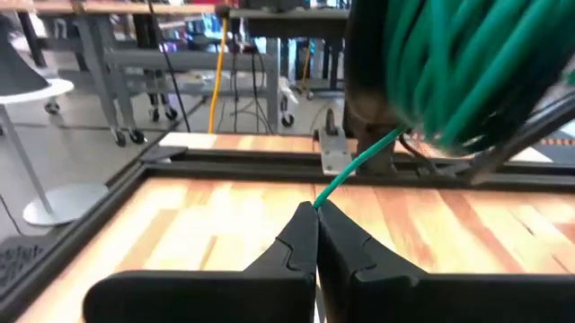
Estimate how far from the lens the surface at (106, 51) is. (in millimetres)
~2027 millimetres
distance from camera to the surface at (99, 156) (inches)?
~85.7 inches
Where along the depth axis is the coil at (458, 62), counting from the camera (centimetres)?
~5.7 centimetres
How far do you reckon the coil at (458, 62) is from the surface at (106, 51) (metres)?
~2.497 metres
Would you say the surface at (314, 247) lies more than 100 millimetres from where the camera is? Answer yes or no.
no
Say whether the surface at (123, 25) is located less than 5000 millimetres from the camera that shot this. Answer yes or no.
yes
